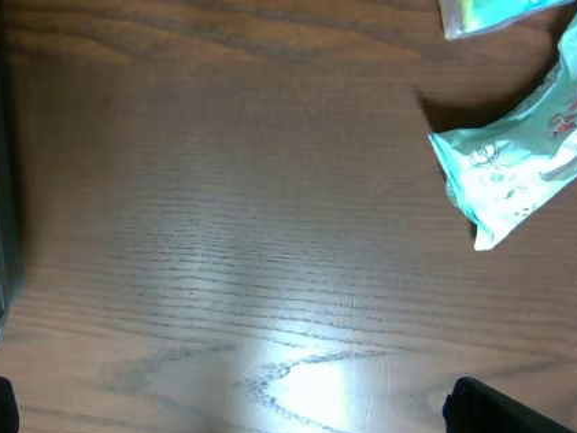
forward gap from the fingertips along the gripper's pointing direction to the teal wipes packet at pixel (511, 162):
5.5 in
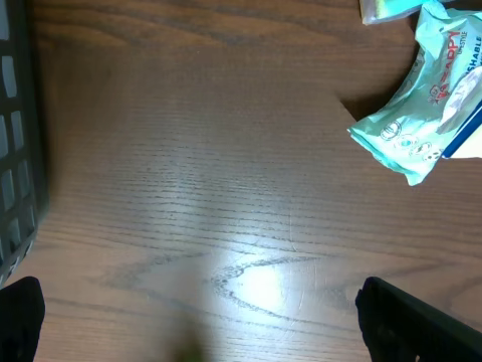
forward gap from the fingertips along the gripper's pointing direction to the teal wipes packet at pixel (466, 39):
5.7 in
